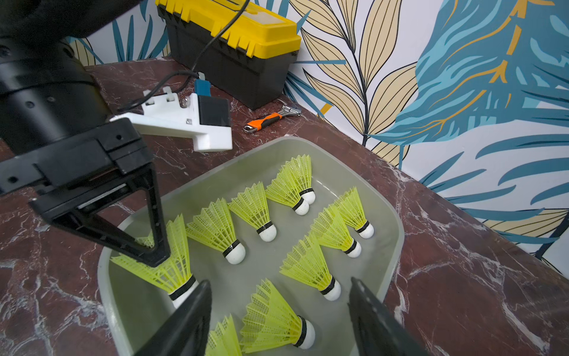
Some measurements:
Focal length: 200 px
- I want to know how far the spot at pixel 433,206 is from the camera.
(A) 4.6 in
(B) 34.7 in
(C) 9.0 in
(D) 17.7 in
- D
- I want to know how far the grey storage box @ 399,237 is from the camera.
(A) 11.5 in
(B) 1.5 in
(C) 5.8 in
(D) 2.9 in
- A
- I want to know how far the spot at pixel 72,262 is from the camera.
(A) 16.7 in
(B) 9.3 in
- B
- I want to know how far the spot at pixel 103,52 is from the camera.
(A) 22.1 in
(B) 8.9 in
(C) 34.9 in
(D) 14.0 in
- A
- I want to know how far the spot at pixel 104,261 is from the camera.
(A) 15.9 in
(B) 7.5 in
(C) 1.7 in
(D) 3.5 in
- B
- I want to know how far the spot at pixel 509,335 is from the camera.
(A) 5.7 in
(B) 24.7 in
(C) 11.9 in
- C
